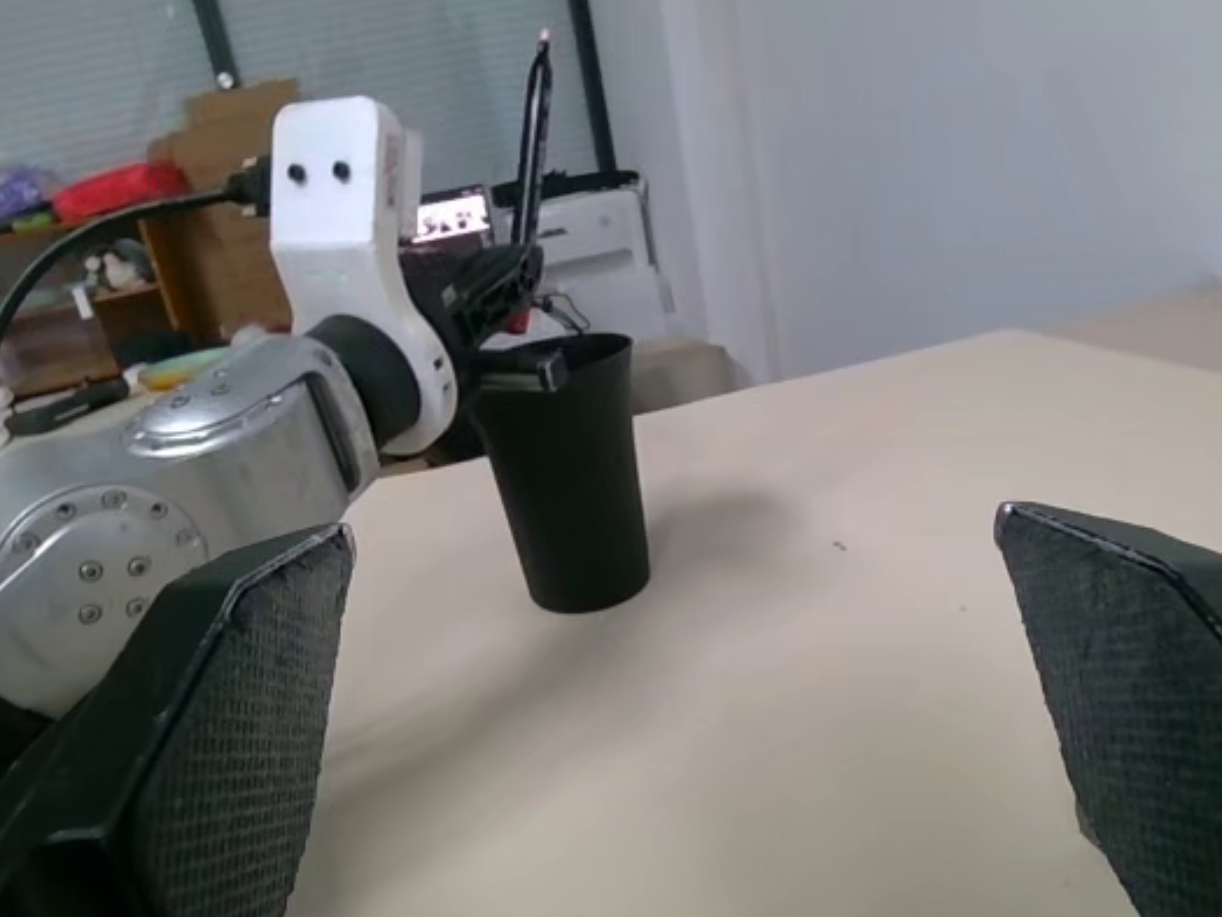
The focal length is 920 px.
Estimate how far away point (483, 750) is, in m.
0.330
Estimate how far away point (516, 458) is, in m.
0.388
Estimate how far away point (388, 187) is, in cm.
28.6
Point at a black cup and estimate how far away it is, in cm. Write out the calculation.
Location: (567, 477)
Edges: (496, 480), (638, 468)
Span in the image = sqrt((638 - 496)^2 + (480 - 468)^2) = 143 px
True span: about 6.2 cm
Distance = focal length * true span / span in the image = 920 * 6.2 / 143 = 39.9 cm
